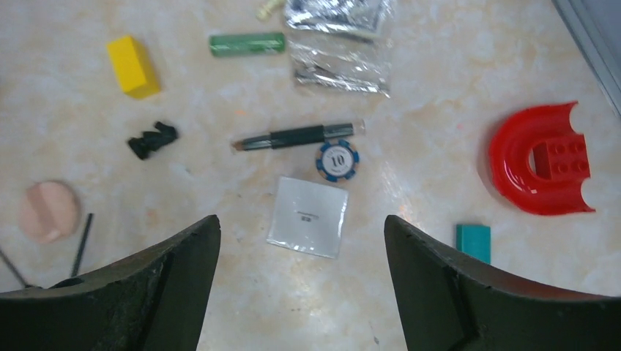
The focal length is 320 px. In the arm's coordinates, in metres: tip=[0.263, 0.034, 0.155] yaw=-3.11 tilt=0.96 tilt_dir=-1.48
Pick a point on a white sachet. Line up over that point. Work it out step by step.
White sachet: at (307, 216)
Going straight down, the gripper lands at: (316, 215)
Error right in the image: about -0.006 m
Error up in the image: about -0.001 m
Image right, in the arm's axes = (cos(yaw), sin(yaw)) = (cos(-3.11), sin(-3.11)) = (-1.000, -0.032)
Image up, in the arm's axes = (-sin(yaw), cos(yaw)) = (0.032, -1.000)
Move = error right * image right + error up * image up = -0.006 * (-1.000, -0.032) + (-0.001) * (0.032, -1.000) = (0.006, 0.001) m
Target = tip + move = (0.263, 0.034) + (0.006, 0.001) = (0.269, 0.035) m
Length of the move = sqrt(0.006^2 + 0.001^2) = 0.006 m
Already lined up (within 0.02 m)? 0.006 < 0.02, so yes
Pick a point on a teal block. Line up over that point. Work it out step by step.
Teal block: at (473, 241)
Going straight down, the gripper lands at: (316, 215)
Error right in the image: about 0.134 m
Error up in the image: about -0.023 m
Image right, in the arm's axes = (cos(yaw), sin(yaw)) = (cos(-3.11), sin(-3.11)) = (-1.000, -0.032)
Image up, in the arm's axes = (-sin(yaw), cos(yaw)) = (0.032, -1.000)
Move = error right * image right + error up * image up = 0.134 * (-1.000, -0.032) + (-0.023) * (0.032, -1.000) = (-0.135, 0.019) m
Target = tip + move = (0.263, 0.034) + (-0.135, 0.019) = (0.128, 0.053) m
Length of the move = sqrt((-0.135)^2 + 0.019^2) = 0.136 m
Already lined up (within 0.02 m)? 0.136 >= 0.02, so no
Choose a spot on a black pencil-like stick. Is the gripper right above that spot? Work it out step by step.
Black pencil-like stick: at (300, 135)
Going straight down, the gripper lands at: (316, 215)
Error right in the image: about -0.016 m
Error up in the image: about 0.071 m
Image right, in the arm's axes = (cos(yaw), sin(yaw)) = (cos(-3.11), sin(-3.11)) = (-1.000, -0.032)
Image up, in the arm's axes = (-sin(yaw), cos(yaw)) = (0.032, -1.000)
Move = error right * image right + error up * image up = -0.016 * (-1.000, -0.032) + 0.071 * (0.032, -1.000) = (0.018, -0.070) m
Target = tip + move = (0.263, 0.034) + (0.018, -0.070) = (0.281, -0.036) m
Length of the move = sqrt(0.018^2 + (-0.070)^2) = 0.072 m
Lined up (within 0.02 m)? 0.072 >= 0.02, so no
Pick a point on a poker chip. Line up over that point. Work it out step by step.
Poker chip: at (337, 159)
Going straight down, the gripper lands at: (316, 215)
Error right in the image: about 0.018 m
Error up in the image: about 0.049 m
Image right, in the arm's axes = (cos(yaw), sin(yaw)) = (cos(-3.11), sin(-3.11)) = (-1.000, -0.032)
Image up, in the arm's axes = (-sin(yaw), cos(yaw)) = (0.032, -1.000)
Move = error right * image right + error up * image up = 0.018 * (-1.000, -0.032) + 0.049 * (0.032, -1.000) = (-0.016, -0.050) m
Target = tip + move = (0.263, 0.034) + (-0.016, -0.050) = (0.247, -0.016) m
Length of the move = sqrt((-0.016)^2 + (-0.050)^2) = 0.052 m
Already lined up (within 0.02 m)? 0.052 >= 0.02, so no
